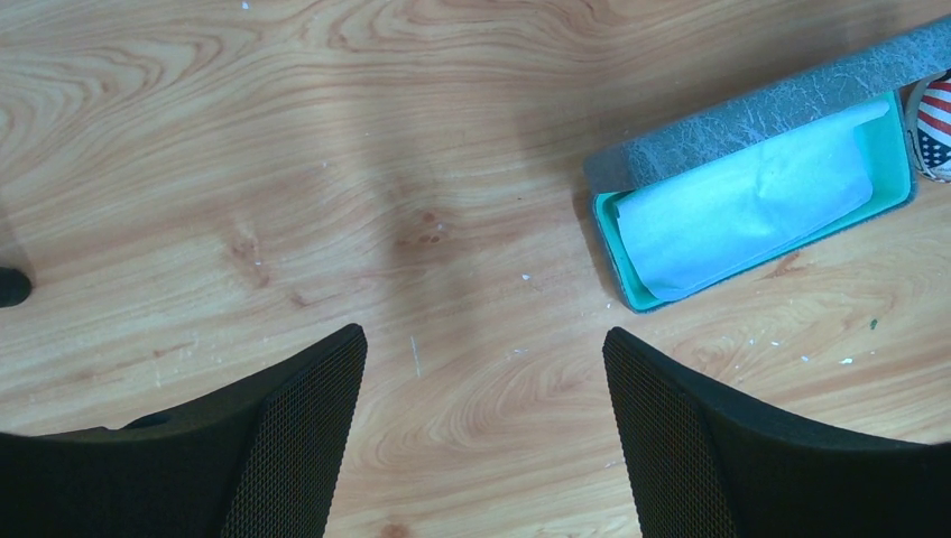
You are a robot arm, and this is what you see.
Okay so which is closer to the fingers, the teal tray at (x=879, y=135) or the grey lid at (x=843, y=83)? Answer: The grey lid.
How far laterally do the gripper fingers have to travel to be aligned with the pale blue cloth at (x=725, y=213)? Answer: 124 mm right.
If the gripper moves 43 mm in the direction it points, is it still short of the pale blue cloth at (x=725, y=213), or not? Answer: Yes.
